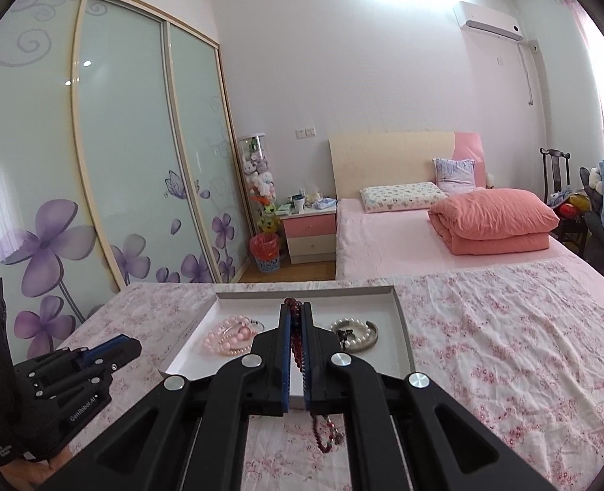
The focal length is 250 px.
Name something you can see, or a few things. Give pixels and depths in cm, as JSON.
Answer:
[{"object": "floral bedspread", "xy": [499, 350], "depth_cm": 23.9}, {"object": "tray", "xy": [402, 334], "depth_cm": 30.8}]

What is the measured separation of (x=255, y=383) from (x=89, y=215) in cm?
110.5

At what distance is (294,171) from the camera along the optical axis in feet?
7.41

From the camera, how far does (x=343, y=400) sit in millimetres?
65

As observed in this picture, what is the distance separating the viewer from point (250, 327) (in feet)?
1.28

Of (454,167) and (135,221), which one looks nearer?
(135,221)

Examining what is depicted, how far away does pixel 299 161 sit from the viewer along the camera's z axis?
221.6 cm

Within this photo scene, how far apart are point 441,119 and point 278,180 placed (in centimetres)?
167.8

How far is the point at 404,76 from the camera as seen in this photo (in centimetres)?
175.1

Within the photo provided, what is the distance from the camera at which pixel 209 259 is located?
5.648 feet

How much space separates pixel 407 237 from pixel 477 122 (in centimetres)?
164.6

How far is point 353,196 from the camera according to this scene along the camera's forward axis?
2.18 m

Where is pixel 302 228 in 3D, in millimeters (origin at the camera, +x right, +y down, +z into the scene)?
(0, -140, 2086)

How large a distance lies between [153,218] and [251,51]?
1.86 meters

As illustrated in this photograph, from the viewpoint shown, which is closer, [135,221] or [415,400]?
[415,400]

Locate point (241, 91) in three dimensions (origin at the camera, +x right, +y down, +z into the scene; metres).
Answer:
(-0.565, -1.474, 2.013)

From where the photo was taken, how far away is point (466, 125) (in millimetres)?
1798

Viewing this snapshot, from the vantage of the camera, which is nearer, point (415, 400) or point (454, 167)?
point (415, 400)
